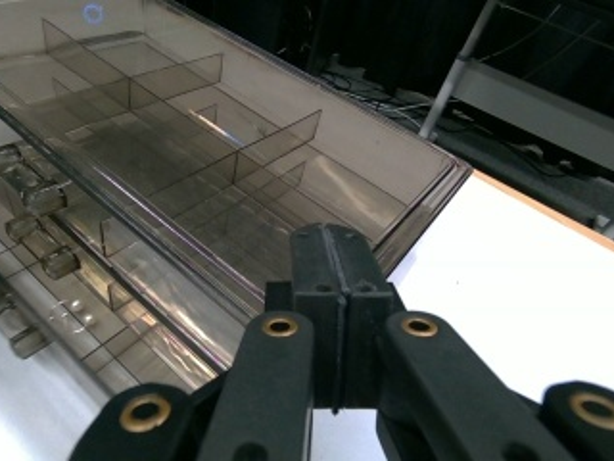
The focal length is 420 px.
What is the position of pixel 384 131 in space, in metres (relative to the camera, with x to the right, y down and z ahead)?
(0.039, -0.049, 0.210)

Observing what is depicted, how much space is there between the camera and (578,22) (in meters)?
1.48

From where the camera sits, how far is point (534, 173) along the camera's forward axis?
1864 mm

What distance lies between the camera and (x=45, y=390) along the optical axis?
17.1cm

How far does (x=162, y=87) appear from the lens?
21.6 cm

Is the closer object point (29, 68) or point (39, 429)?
point (39, 429)

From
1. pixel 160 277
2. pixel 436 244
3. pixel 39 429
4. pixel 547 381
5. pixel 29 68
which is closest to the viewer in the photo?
pixel 160 277

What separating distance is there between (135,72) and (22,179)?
4.94 inches

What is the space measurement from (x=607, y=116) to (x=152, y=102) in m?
1.93

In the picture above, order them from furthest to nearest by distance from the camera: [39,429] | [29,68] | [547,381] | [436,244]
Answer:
1. [436,244]
2. [547,381]
3. [29,68]
4. [39,429]

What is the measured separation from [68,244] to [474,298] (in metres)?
0.24

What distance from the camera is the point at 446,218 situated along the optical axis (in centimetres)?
33.4

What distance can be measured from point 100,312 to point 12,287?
2.03 inches

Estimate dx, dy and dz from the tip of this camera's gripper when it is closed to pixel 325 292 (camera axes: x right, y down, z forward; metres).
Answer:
(0.000, 0.003, -0.035)

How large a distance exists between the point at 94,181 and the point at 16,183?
0.121 feet

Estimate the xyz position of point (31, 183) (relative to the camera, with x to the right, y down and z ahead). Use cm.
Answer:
(-9.4, -1.6, 13.7)

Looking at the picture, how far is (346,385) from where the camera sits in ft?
0.26

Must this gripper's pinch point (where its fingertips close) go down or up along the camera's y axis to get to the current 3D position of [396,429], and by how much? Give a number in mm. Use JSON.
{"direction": "down", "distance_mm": 26}

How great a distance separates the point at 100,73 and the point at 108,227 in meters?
0.12

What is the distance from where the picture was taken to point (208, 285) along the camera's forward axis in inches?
3.75

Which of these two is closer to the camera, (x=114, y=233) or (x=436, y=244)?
(x=114, y=233)

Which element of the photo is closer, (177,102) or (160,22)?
(177,102)

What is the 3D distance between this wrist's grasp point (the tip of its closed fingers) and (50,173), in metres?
0.10

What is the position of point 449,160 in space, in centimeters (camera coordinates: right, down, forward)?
(6.7, -3.3, 19.9)

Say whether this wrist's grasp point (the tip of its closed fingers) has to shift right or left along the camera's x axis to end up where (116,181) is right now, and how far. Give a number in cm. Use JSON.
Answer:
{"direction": "left", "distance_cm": 6.1}

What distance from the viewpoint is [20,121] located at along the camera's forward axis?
13.4 centimetres

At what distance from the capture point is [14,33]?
20.0 centimetres
